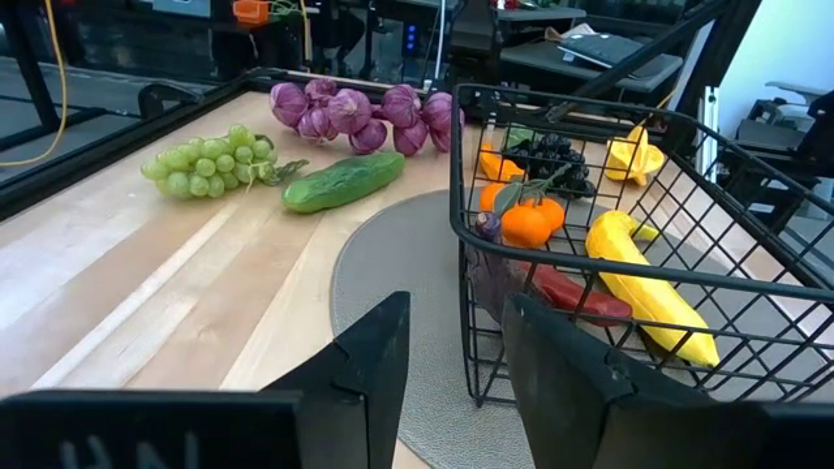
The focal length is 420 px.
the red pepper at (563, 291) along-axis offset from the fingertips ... 0.181 meters
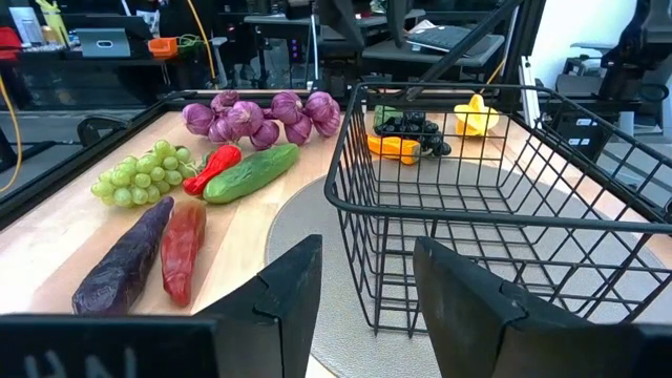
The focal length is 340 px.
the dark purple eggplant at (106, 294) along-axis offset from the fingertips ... 0.113 meters
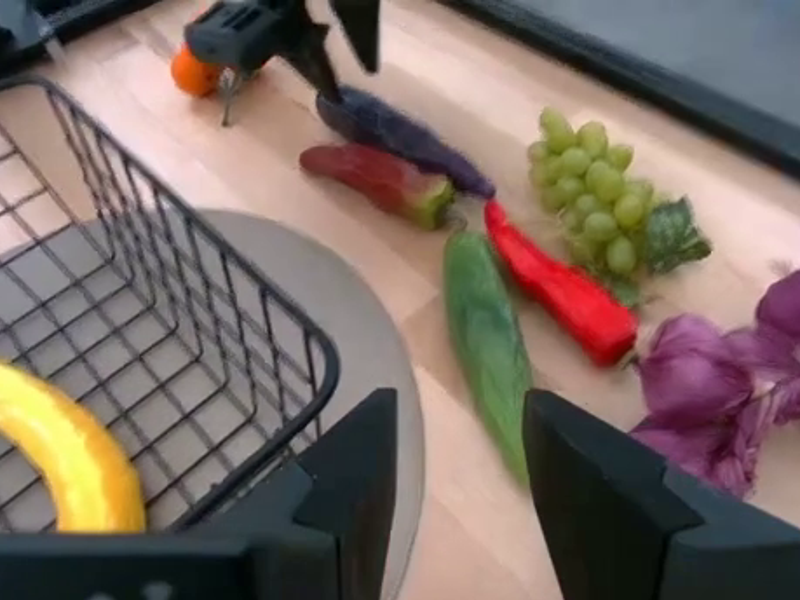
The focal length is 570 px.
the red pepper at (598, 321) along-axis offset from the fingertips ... 0.197 meters
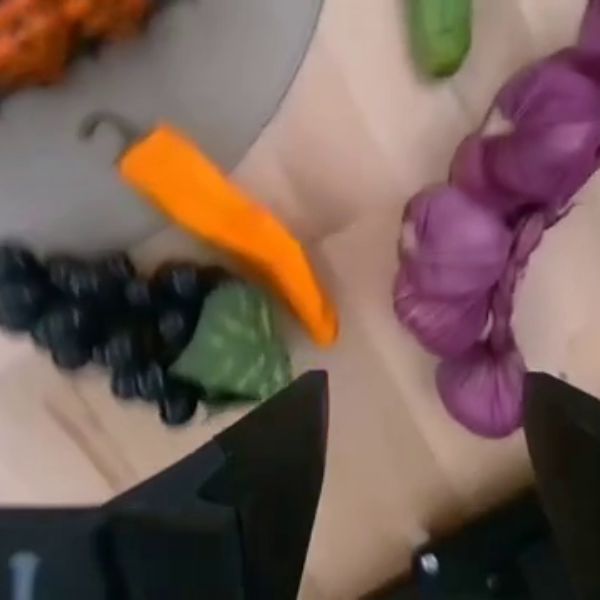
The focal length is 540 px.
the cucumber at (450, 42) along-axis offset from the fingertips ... 0.166 meters
